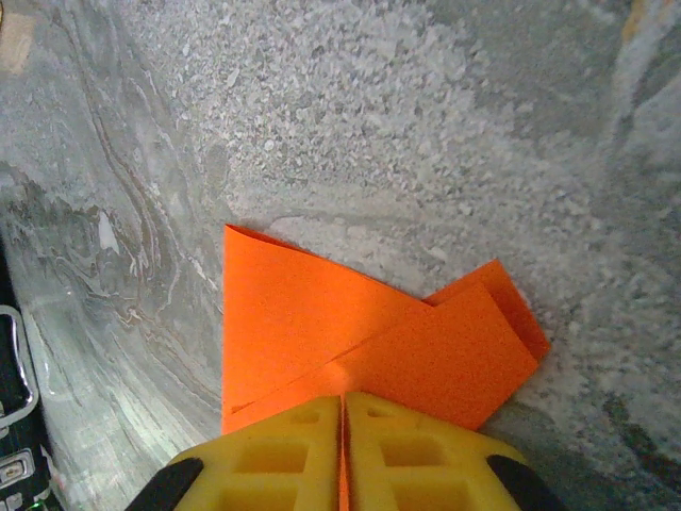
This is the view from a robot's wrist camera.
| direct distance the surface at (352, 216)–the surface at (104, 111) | 12.7 cm |
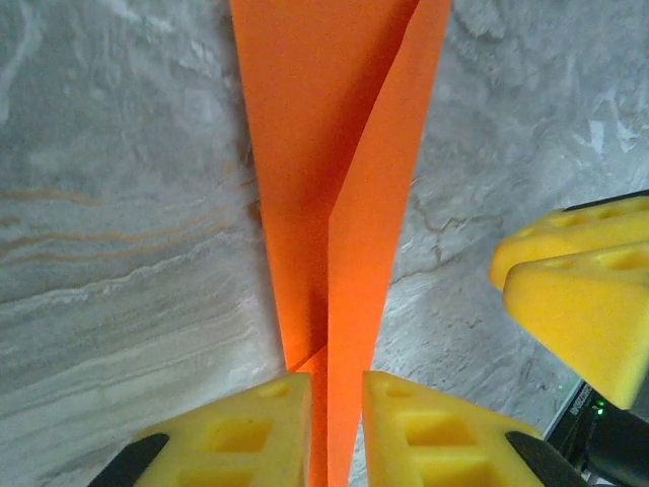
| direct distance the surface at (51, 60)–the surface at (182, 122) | 2.4 cm |
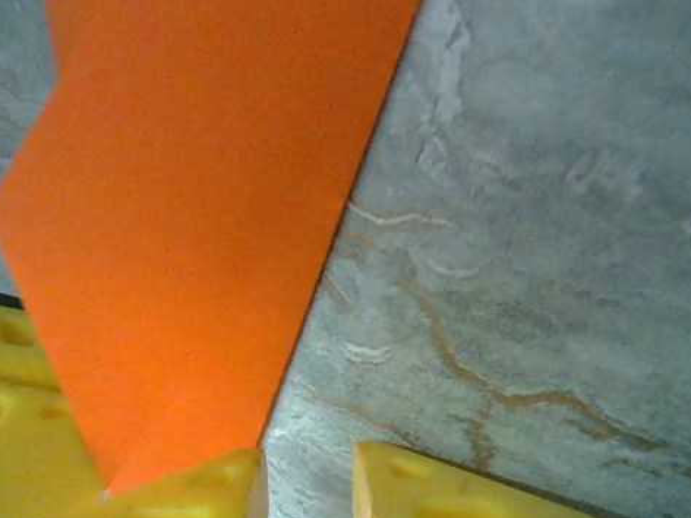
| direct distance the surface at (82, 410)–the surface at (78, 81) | 6.6 cm |
